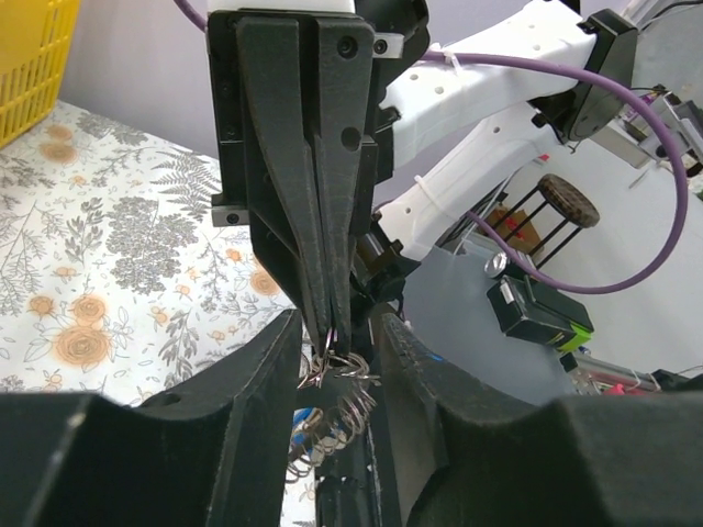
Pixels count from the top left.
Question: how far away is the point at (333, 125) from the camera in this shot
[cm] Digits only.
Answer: 16.1

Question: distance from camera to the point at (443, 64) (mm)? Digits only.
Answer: 325

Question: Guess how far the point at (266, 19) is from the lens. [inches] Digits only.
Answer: 5.8

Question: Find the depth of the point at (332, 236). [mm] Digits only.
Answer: 159

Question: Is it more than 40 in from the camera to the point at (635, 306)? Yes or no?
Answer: Yes

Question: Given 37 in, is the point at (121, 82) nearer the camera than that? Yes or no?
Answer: Yes

